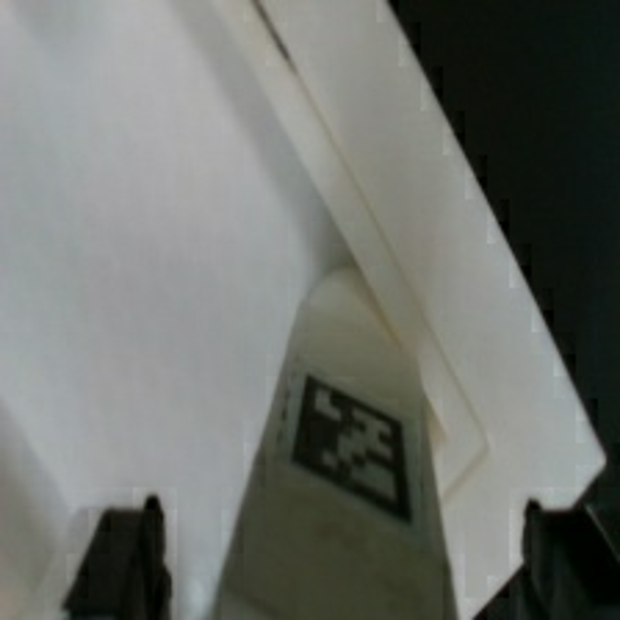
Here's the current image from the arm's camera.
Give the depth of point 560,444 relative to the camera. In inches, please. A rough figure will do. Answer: Around 4 in.
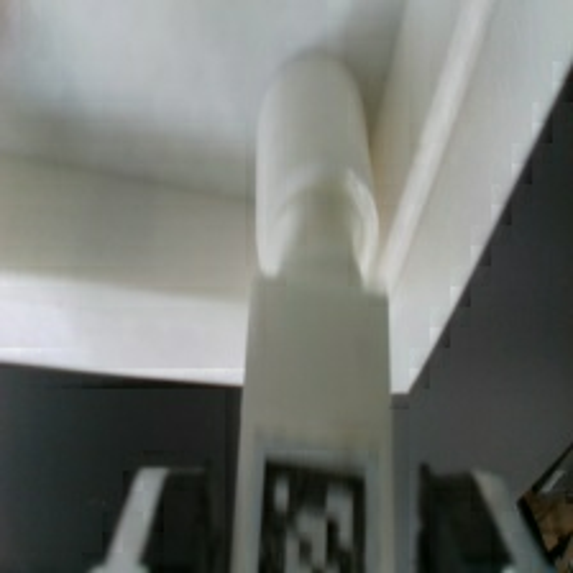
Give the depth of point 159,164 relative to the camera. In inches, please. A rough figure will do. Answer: Around 5 in.
